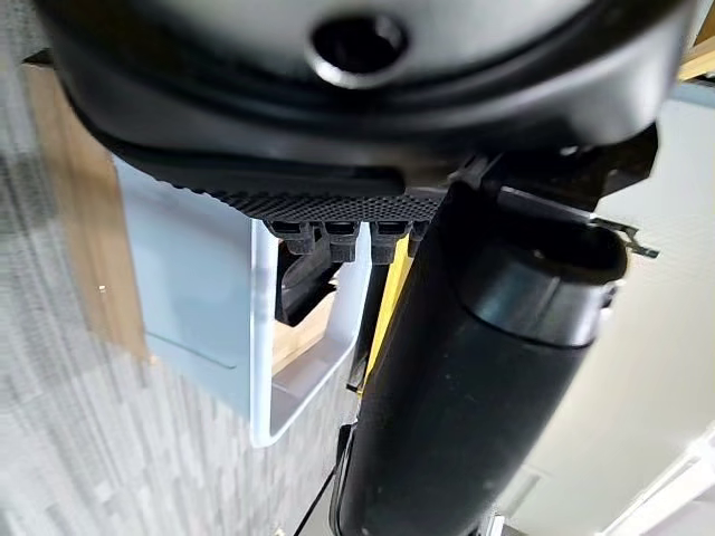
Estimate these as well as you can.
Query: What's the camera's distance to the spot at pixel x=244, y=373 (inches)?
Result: approximately 22.8 inches
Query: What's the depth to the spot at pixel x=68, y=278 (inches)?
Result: approximately 25.5 inches
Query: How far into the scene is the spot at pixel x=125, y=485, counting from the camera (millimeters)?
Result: approximately 961 millimeters
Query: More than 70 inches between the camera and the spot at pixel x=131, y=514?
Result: no
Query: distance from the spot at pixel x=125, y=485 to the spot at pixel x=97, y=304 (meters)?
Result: approximately 0.596 meters
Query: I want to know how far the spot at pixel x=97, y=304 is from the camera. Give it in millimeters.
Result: approximately 718 millimeters
